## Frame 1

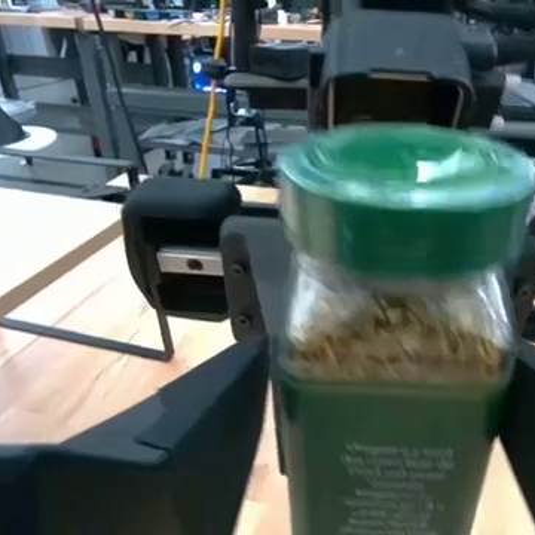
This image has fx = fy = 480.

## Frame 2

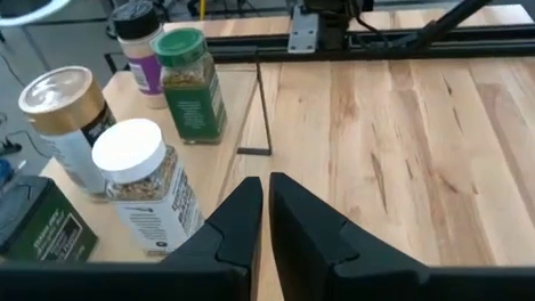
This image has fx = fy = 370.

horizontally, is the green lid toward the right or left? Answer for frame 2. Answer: Left.
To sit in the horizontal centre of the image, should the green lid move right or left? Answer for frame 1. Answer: Left.
